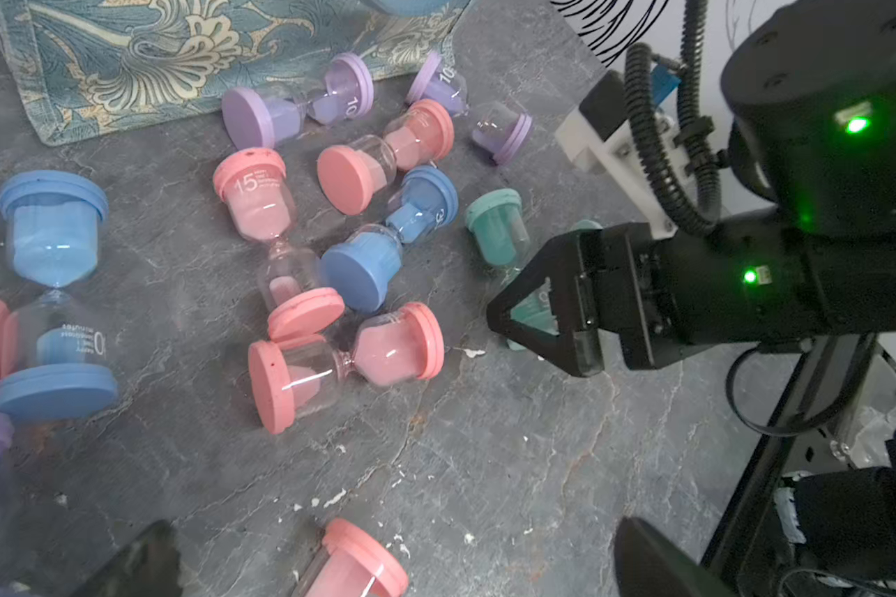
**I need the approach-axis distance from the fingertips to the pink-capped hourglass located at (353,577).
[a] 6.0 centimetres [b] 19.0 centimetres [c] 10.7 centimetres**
a

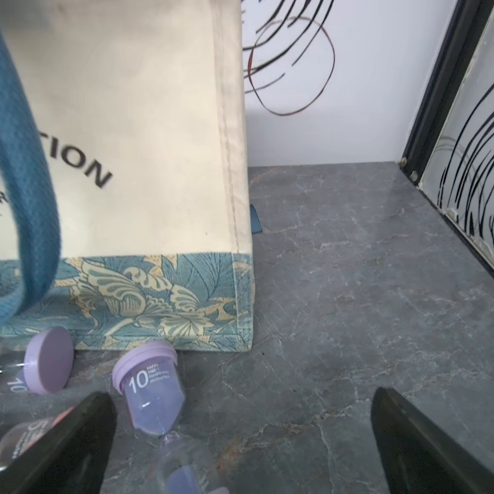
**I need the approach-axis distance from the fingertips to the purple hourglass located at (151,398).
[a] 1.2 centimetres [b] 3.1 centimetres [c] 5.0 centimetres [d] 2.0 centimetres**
c

